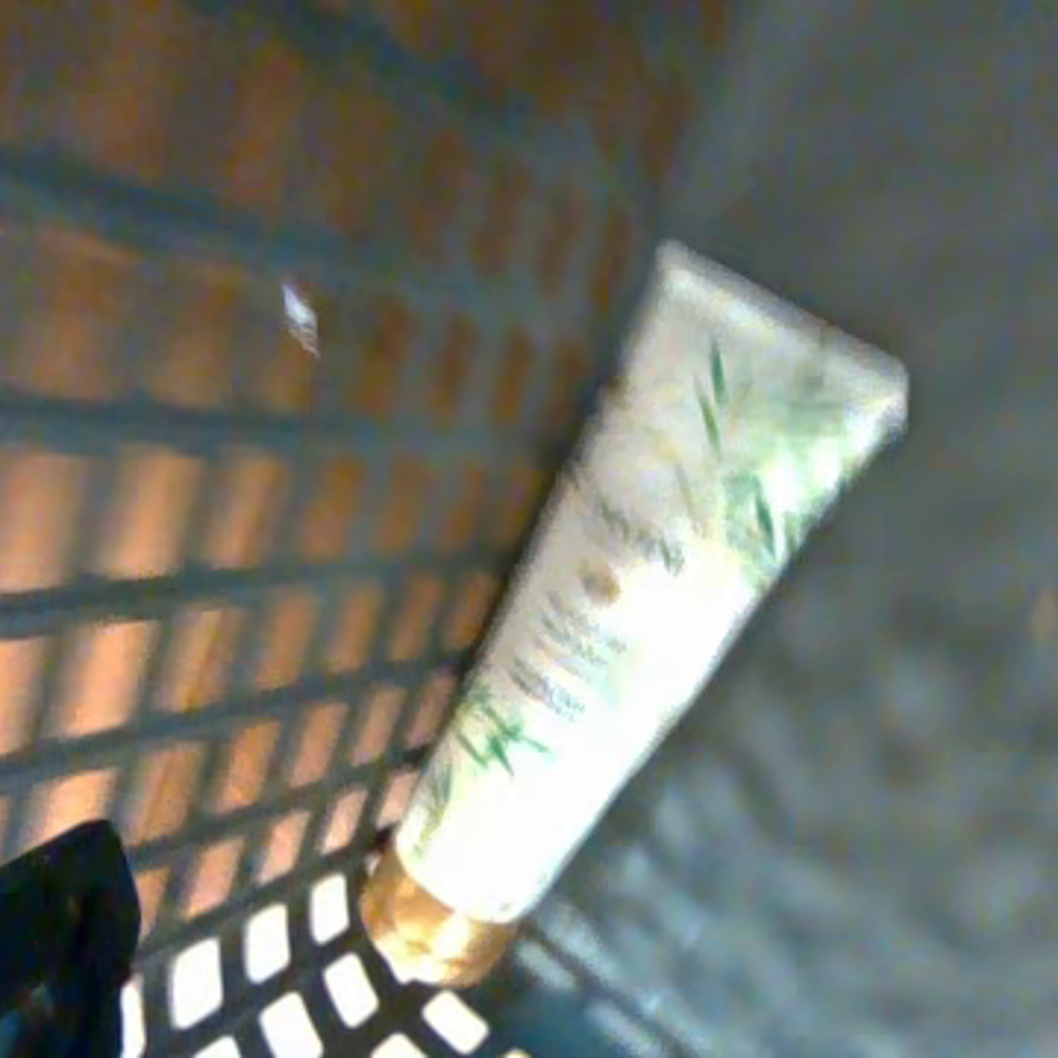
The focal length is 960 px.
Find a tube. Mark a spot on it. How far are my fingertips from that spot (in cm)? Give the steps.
Where the fingertips would meet: pixel (603, 869), depth ≈ 9.5 cm
Tube: pixel (756, 407), depth ≈ 24.9 cm
Forward = object depth - fingertip depth = 24.9 - 9.5 = 15.4 cm
Right of the fingertips ≈ 3.8 cm
Down from the fingertips ≈ -6.6 cm
Total distance = sqrt(forward^2 + right^2 + down^2) = sqrt(15.4^2 + 3.8^2 + (-6.6)^2) = 17.2 cm
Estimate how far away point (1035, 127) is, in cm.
22.6
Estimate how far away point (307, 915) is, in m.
0.280
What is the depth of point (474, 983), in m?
0.301
